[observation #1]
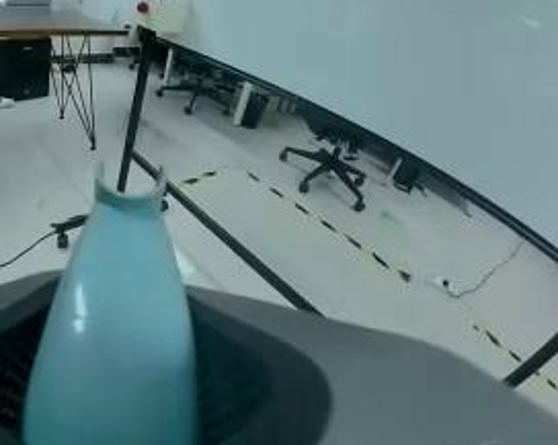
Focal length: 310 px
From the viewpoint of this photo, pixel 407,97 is 0.57 m away.
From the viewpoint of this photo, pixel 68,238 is 1.06 m away.
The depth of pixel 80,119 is 1.70 m.
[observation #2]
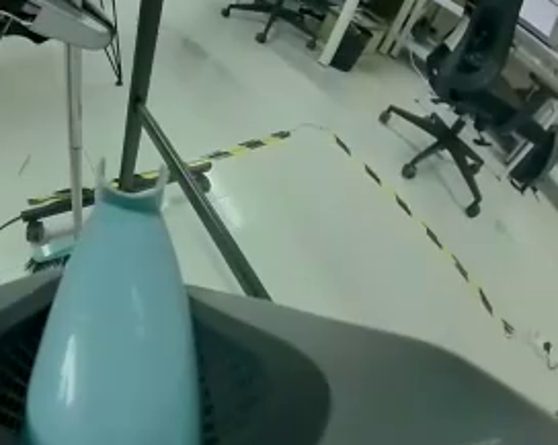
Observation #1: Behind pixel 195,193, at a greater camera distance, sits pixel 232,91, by 1.45 m.
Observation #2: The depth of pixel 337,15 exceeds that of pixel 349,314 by 0.99 m.
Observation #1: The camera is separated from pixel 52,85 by 1.88 m.
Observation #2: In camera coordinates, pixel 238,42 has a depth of 1.70 m.
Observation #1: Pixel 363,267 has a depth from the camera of 1.79 m.
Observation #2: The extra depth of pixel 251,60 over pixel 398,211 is 0.25 m.
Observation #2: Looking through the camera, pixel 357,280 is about 1.09 m away.
